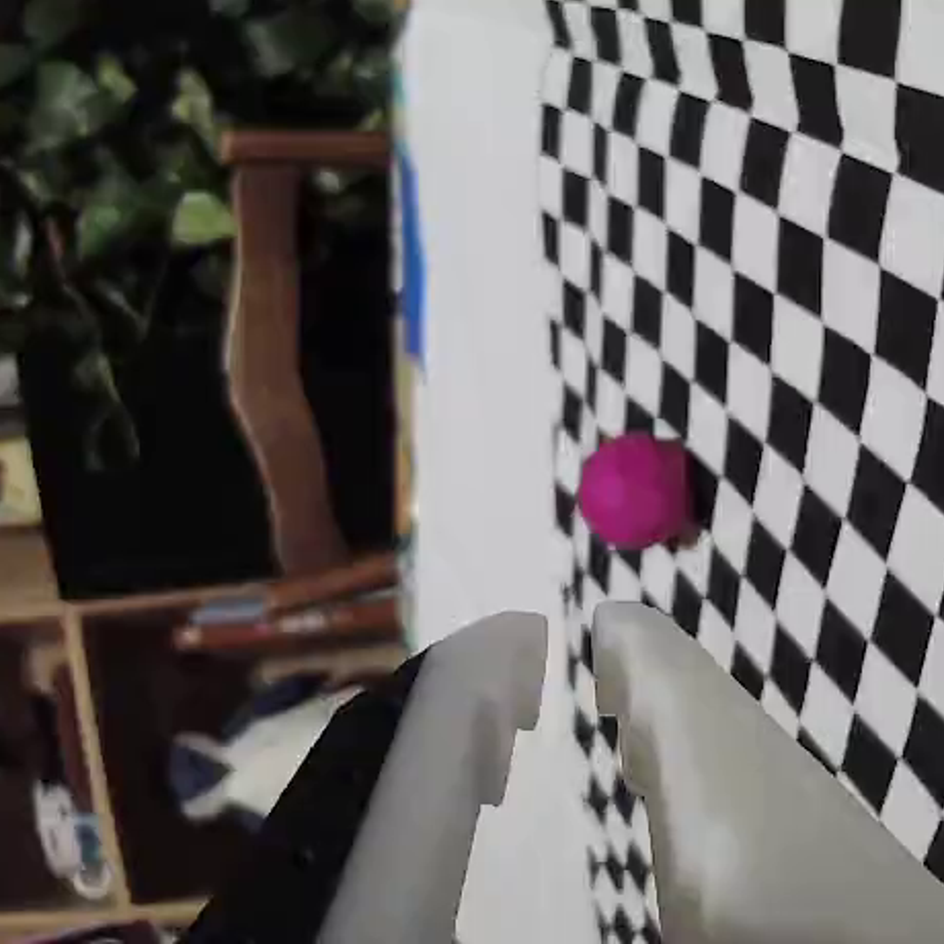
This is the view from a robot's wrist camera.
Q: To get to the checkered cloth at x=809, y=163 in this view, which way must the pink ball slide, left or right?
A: right
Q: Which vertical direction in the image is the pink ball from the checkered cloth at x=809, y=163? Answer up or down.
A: down
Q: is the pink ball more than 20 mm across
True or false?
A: true
